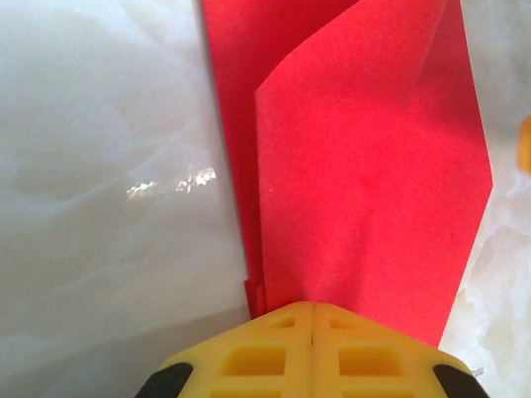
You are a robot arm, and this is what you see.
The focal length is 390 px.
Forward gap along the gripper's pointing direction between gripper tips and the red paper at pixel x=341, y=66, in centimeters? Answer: 3.5 cm
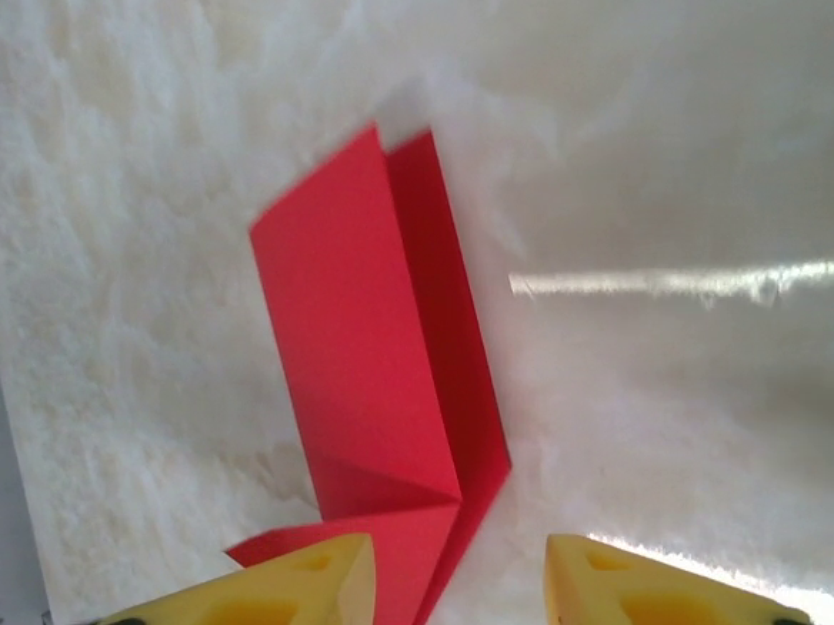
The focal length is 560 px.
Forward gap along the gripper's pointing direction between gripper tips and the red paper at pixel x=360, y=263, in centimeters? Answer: 9.1 cm
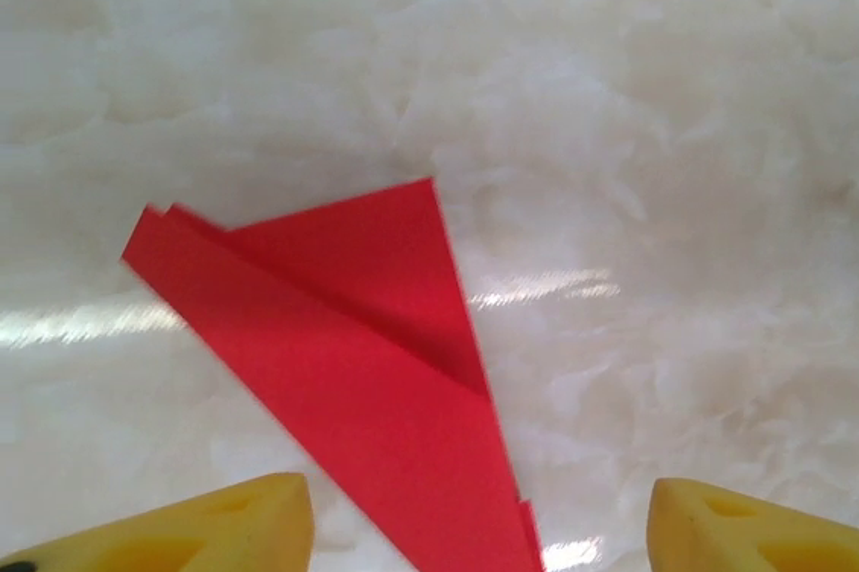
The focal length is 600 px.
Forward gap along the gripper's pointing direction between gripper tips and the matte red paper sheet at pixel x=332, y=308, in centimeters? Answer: 7.8 cm
